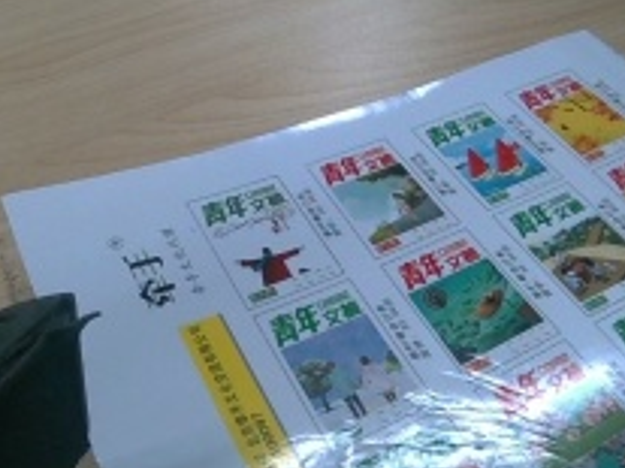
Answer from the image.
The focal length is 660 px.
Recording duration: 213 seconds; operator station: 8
Tell me the distance from the viewpoint to the glossy cover at <475, 327>. Round it. Reply in plain English.
About 15 centimeters from the camera.

Give me the direct distance from the glossy cover at <475, 327> to the surface at <161, 333>. Round it. Reply in plain English.
About 7 centimeters.

Give me the range from the camera to the surface at <161, 333>. Round it. Reply in plain English.
Roughly 14 centimeters from the viewpoint.

in the picture how much farther away the surface at <575, 249> is than the surface at <433, 424>
Round it. Reply in plain English.
Estimated 3 centimeters.

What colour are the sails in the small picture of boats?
The sails are red.

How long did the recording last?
The recording lasted 213 seconds.

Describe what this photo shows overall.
A glossy printed item lies on a wooden surface, with rows of small illustrated pictures and Chinese text on it. Bright light reflects off its lower part. A dark object, probably part of the gripper, pokes in at the lower left.

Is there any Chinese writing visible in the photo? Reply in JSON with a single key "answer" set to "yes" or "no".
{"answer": "yes"}

